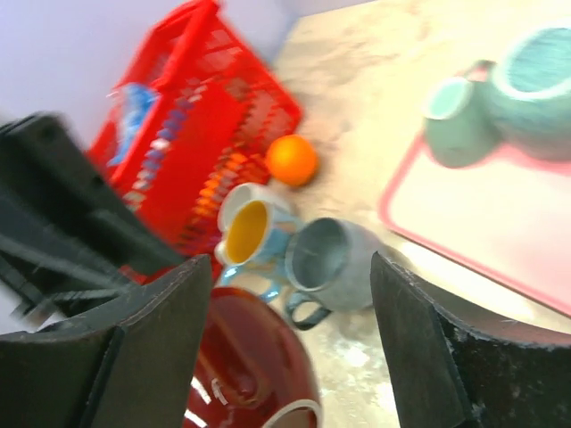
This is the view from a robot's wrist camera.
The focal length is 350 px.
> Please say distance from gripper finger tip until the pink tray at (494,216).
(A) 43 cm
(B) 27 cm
B
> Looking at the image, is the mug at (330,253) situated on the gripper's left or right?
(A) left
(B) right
B
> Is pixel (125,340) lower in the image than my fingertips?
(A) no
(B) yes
B
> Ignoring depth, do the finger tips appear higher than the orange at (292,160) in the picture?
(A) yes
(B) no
B
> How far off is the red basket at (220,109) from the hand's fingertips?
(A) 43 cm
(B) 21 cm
A
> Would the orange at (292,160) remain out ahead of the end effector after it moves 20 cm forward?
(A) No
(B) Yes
B
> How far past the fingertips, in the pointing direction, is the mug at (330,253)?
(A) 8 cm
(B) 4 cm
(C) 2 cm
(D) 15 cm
D
